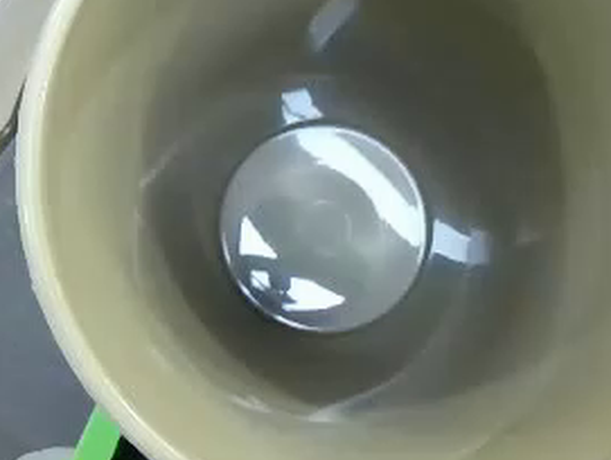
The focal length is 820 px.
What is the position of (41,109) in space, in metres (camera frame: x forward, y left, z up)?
(0.079, 0.027, 0.012)

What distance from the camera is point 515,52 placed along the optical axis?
12.9cm

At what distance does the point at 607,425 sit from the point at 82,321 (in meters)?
0.061

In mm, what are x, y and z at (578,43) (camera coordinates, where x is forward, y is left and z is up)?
(113, -40, 27)

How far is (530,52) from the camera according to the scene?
0.126 meters

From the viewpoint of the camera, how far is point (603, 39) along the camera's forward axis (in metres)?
0.108

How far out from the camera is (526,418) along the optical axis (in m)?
0.111

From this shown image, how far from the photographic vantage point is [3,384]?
240 millimetres

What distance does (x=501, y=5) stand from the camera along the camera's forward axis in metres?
0.121

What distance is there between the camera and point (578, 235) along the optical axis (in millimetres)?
129

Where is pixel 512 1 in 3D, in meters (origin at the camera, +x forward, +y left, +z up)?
(0.118, -0.031, 0.035)

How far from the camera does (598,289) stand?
11.8cm

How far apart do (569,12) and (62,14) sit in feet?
0.232

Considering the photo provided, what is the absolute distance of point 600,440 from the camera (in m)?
0.089
